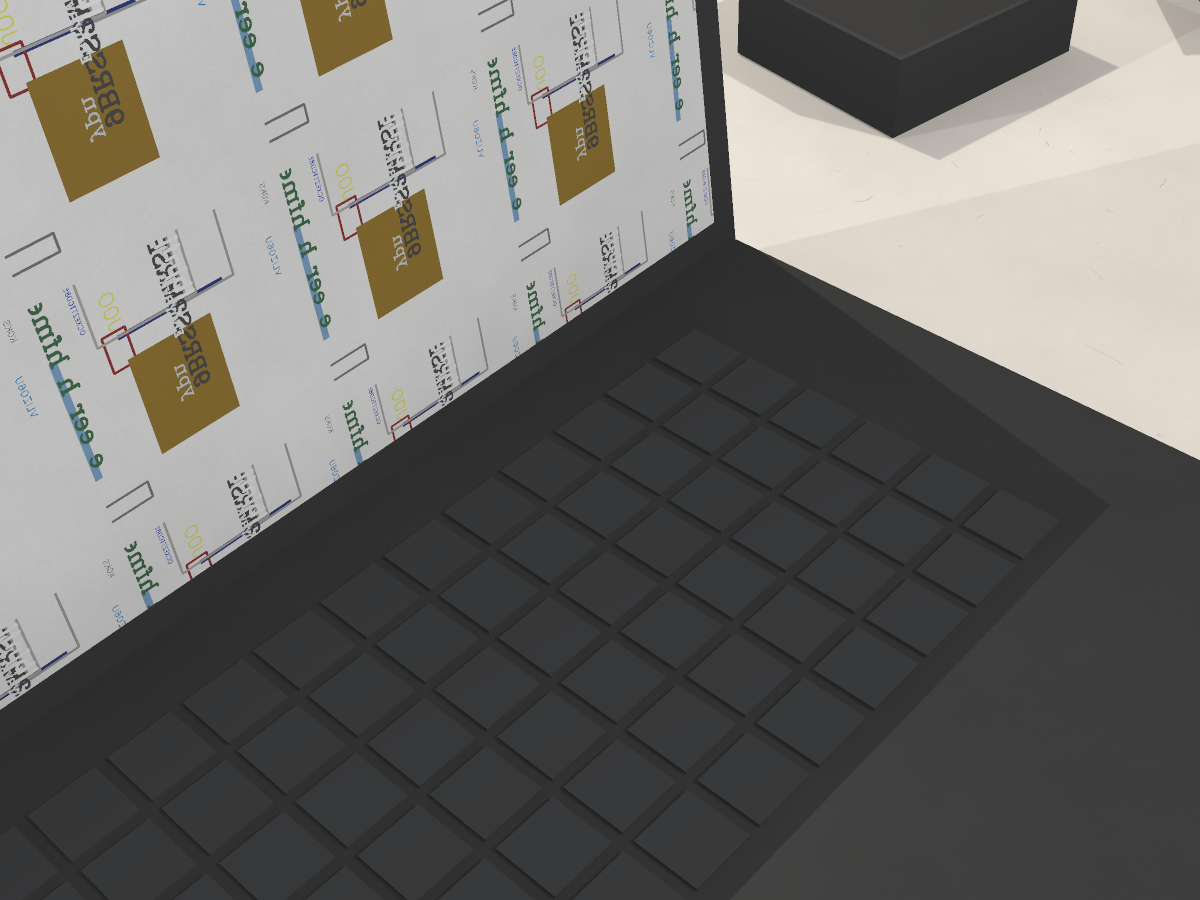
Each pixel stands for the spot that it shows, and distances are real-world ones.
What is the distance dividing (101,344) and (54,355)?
1.0 centimetres

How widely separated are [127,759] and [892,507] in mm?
179

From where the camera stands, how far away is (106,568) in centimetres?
33.7

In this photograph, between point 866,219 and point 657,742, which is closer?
point 657,742

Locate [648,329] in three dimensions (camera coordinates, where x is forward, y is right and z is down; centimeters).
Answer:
(42.9, 1.3, -3.2)

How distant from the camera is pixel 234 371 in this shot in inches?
13.51

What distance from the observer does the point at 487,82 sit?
1.205 feet

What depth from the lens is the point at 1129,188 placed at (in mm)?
491

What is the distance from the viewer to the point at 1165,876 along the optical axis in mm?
301

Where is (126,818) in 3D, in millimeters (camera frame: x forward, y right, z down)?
(318, -94, 73)

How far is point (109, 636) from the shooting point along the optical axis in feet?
1.131

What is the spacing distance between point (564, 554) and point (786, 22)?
24.6 centimetres

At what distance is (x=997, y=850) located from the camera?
30.6cm

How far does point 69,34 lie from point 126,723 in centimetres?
14.2

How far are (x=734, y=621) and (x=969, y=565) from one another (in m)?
0.056

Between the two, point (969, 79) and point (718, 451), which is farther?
point (969, 79)

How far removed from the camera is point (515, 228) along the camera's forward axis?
15.42 inches

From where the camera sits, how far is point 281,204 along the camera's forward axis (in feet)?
1.104

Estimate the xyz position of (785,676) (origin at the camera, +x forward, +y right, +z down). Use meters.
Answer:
(0.338, 0.039, 0.048)

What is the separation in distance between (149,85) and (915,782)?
0.662 feet

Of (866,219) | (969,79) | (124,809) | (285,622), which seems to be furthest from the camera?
(969,79)

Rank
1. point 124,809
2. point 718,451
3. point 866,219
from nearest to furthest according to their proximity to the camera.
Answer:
point 124,809 < point 718,451 < point 866,219

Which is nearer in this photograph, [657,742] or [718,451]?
[657,742]
